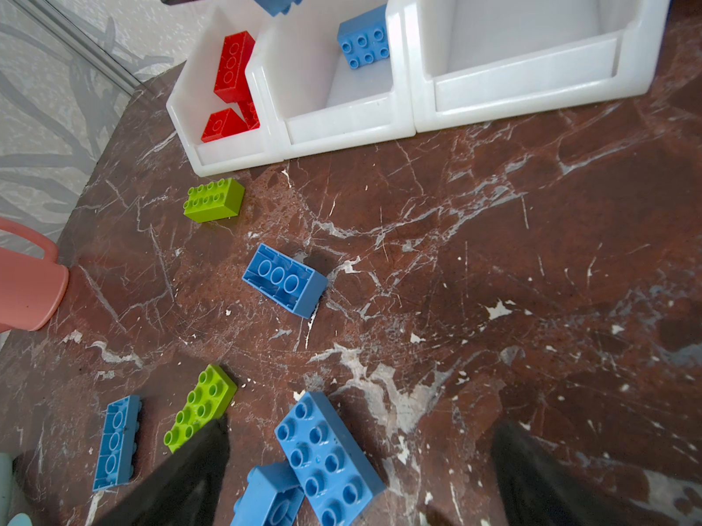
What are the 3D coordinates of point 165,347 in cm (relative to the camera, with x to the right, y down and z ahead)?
(-18.0, 7.7, 29.1)

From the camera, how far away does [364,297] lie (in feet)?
0.688

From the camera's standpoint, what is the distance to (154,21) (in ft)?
1.787

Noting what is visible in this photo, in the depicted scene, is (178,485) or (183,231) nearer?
(178,485)

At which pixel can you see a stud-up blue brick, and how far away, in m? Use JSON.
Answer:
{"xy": [328, 455], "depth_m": 0.159}

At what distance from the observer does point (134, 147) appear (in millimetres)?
517

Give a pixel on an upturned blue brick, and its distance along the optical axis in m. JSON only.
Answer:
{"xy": [284, 279], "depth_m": 0.222}

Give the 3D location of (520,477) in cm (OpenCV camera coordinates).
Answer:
(4.4, 5.2, 7.6)

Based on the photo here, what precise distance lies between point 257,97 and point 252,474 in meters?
0.250

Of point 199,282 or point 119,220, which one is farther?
point 119,220

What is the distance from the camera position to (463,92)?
181 mm

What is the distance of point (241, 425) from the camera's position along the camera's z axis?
0.220m

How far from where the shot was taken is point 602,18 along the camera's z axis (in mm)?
194

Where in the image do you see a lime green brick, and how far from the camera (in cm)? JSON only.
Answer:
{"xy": [200, 410], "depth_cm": 22.5}

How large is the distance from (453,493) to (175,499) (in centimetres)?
13.4

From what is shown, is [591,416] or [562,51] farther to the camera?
[562,51]

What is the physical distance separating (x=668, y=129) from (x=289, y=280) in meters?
0.241

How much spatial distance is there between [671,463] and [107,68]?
0.939 m

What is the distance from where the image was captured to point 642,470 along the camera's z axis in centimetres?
12.1

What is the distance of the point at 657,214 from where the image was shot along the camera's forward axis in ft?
0.488
